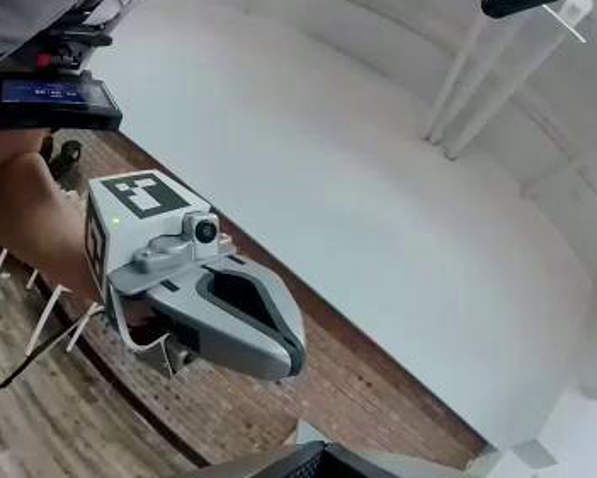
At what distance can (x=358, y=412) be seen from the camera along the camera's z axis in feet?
4.258

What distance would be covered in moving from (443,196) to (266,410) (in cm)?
178.3

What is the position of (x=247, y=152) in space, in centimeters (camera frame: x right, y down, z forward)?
(-33.2, -57.4, 174.2)

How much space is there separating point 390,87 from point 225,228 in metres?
1.586

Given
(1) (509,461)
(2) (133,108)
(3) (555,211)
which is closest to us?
(1) (509,461)

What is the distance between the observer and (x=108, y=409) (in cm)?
118.7

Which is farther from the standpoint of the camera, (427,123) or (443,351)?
(427,123)

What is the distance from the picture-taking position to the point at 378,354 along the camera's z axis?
1410 millimetres

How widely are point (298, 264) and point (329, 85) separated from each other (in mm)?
1367

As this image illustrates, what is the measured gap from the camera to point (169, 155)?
5.888ft

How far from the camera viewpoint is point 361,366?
1.392 m

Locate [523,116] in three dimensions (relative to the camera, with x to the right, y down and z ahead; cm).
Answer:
(133.9, -87.2, 129.8)

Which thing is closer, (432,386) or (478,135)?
(432,386)

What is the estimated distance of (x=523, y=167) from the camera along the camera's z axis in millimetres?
1524

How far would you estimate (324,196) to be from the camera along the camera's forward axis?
1.607 m

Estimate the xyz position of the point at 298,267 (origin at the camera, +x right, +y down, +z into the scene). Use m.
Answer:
(-0.001, 0.161, 1.471)

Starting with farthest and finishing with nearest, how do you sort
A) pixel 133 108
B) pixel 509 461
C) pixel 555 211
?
pixel 133 108, pixel 555 211, pixel 509 461

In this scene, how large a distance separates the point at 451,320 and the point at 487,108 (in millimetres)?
1248

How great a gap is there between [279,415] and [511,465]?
1.660m

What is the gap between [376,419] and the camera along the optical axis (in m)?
1.277

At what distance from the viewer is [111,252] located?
158mm

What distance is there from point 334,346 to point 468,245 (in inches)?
42.57

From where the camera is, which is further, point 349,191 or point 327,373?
point 349,191
